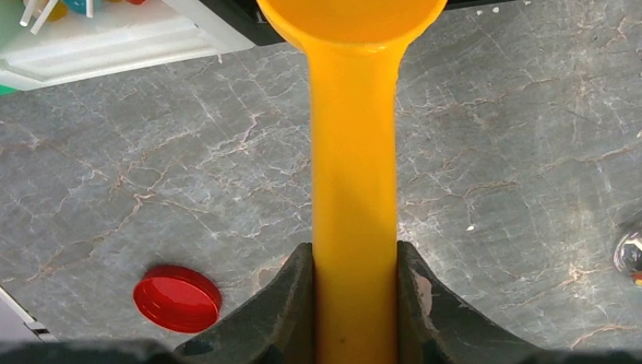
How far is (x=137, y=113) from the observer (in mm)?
276

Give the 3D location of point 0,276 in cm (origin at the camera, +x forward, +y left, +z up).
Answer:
(39.2, 25.2, -7.4)

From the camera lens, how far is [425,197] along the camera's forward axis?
277 mm

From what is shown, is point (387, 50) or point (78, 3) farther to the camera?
point (78, 3)

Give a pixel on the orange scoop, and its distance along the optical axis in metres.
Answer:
[353,93], 0.122 metres

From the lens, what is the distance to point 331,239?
0.119m

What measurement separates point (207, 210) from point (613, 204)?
0.812ft

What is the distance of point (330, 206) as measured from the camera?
0.120 m

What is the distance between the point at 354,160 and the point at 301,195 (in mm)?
173

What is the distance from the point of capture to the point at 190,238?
1.085 feet

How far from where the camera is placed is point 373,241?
118mm

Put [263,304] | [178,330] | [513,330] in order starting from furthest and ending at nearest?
[178,330]
[513,330]
[263,304]

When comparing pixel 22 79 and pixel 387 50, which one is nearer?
pixel 387 50

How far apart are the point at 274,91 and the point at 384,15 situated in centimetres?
13.5

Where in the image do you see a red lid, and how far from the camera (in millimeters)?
[177, 296], 365 millimeters

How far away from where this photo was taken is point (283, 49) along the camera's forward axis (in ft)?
0.780

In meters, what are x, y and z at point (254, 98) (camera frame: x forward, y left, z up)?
(0.257, 0.035, 0.044)

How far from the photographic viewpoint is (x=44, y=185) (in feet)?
1.058

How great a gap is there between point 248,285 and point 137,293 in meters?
0.082
